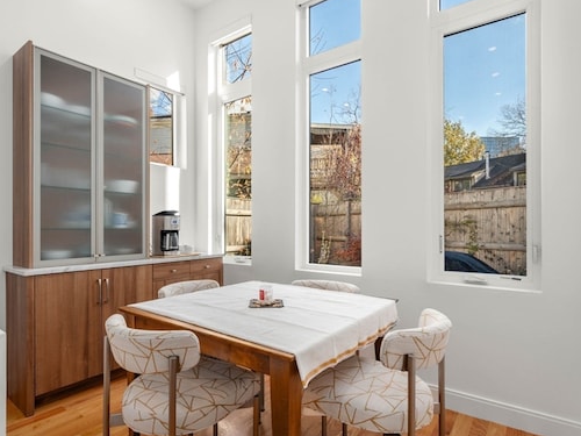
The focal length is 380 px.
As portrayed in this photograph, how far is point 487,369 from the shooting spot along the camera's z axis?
241 centimetres

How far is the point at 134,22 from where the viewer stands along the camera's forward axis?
11.6ft

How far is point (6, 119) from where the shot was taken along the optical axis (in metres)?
2.67

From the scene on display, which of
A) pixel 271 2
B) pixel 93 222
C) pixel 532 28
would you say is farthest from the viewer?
pixel 271 2

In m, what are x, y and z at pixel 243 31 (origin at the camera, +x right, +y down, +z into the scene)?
(-0.49, -1.90, 3.86)

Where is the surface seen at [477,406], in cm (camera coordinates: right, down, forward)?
(116, 118, 243)

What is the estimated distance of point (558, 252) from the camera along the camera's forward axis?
7.24 feet

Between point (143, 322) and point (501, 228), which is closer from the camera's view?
point (143, 322)

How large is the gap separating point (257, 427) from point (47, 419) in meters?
1.49

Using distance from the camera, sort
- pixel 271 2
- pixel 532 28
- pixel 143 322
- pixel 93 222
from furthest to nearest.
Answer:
pixel 271 2 → pixel 93 222 → pixel 532 28 → pixel 143 322

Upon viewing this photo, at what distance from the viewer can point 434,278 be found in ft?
8.74

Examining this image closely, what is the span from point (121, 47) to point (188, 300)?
2.64 m

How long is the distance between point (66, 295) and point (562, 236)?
3123 millimetres

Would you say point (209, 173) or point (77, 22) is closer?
point (77, 22)

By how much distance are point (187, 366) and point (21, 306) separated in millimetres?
1707

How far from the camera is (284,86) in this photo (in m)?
3.39

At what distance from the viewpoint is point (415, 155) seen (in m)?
2.65

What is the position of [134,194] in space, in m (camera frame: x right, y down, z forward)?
(-1.34, -0.20, 3.18)

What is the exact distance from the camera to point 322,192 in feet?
10.9

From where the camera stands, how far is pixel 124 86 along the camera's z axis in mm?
3070

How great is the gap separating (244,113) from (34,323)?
2.59 meters

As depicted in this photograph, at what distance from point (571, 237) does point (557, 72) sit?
93 centimetres
